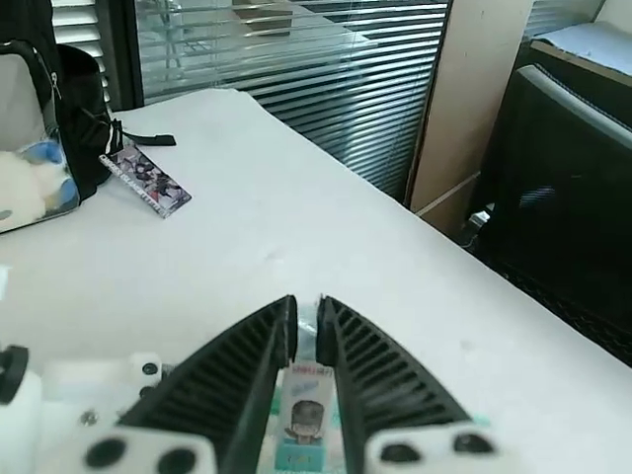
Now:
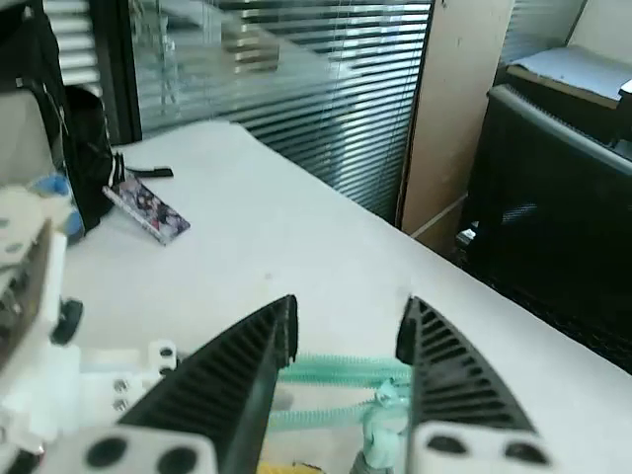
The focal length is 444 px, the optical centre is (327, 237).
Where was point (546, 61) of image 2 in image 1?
[572, 37]
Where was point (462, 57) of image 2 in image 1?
[485, 29]
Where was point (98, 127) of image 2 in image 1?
[94, 92]
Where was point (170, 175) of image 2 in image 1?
[172, 143]
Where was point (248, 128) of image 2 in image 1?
[255, 97]
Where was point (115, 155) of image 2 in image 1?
[112, 122]
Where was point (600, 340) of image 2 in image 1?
[612, 333]
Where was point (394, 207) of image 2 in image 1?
[405, 181]
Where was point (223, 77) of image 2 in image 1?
[232, 42]
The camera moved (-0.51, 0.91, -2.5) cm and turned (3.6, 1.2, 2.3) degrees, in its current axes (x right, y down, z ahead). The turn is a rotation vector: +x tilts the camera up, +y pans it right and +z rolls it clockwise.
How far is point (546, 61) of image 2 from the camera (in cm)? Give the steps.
Same point in image 1: (572, 37)
Lens distortion: small
Without the rotation = (572, 37) rotated by (-3.6, -1.2, -2.3) degrees = (546, 63)
Disparity in y = 63 - 61 = 2 px, too small to triangulate
Depth ≈ 175.5 cm
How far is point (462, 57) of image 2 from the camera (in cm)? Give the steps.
Same point in image 1: (485, 29)
Lens distortion: small
Without the rotation = (485, 29) rotated by (-3.6, -1.2, -2.3) degrees = (463, 58)
Disparity in x = 463 - 462 = 1 px, too small to triangulate
Depth ≈ 123.3 cm
